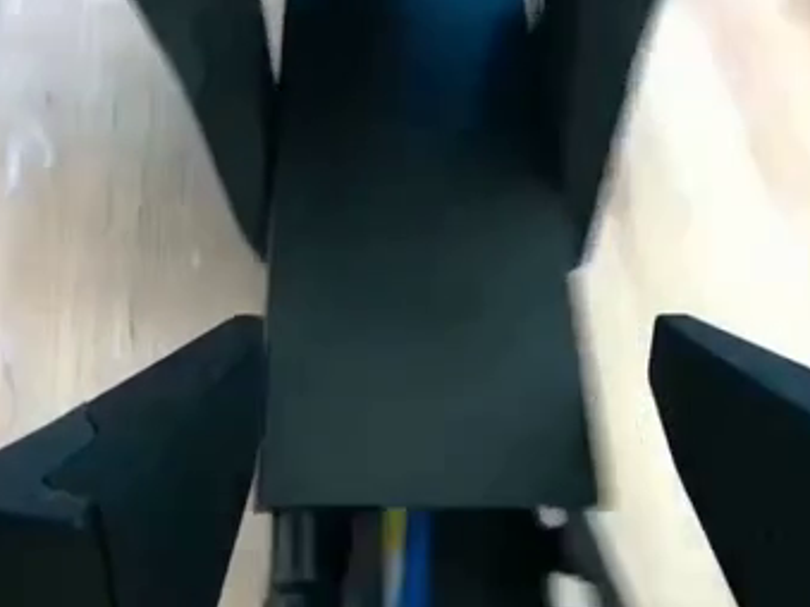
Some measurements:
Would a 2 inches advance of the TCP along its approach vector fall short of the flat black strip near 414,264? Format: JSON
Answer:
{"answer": false}
